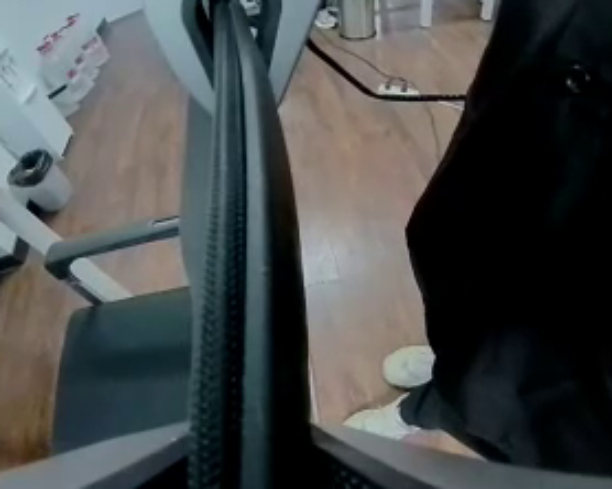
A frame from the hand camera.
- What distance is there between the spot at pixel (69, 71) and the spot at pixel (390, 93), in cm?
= 242.3
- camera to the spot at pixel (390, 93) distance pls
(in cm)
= 157.9
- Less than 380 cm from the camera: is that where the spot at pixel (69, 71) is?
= yes
